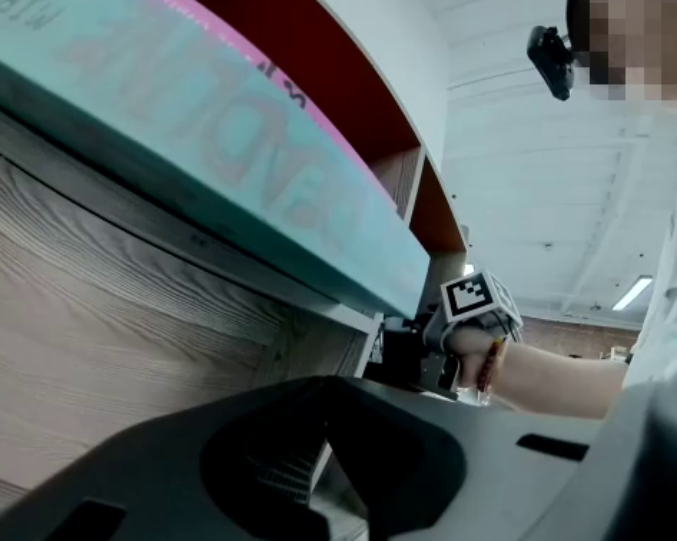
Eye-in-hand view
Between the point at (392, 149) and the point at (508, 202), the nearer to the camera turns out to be the point at (392, 149).
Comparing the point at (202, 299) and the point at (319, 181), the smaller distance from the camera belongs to the point at (319, 181).
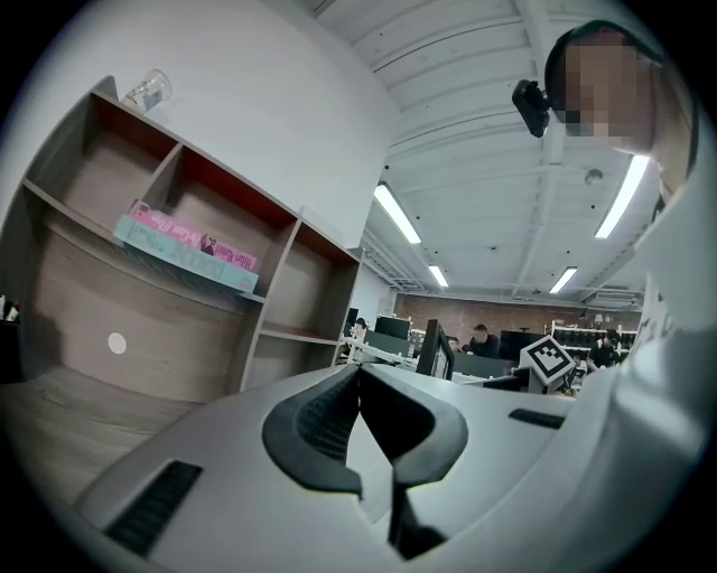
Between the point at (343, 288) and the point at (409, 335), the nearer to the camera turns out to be the point at (343, 288).
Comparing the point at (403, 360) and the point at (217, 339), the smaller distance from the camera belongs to the point at (217, 339).
